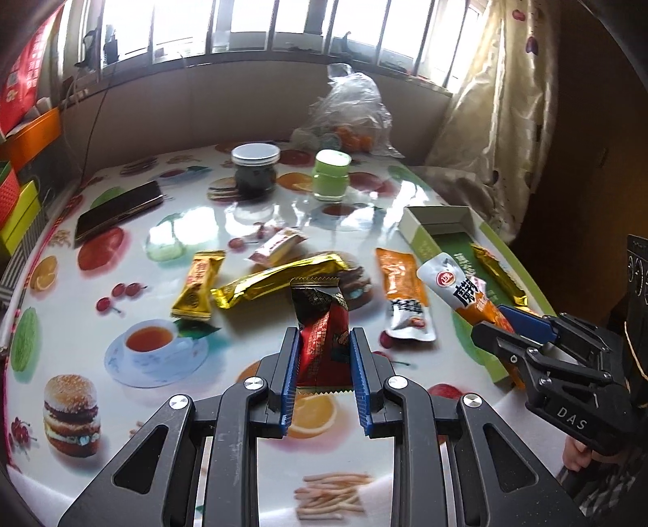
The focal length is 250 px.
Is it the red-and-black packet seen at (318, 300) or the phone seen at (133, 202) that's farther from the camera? the phone
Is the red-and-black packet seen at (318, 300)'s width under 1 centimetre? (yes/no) no
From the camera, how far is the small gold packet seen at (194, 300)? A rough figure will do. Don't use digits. twenty centimetres
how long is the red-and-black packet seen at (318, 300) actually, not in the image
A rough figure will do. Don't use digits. five centimetres
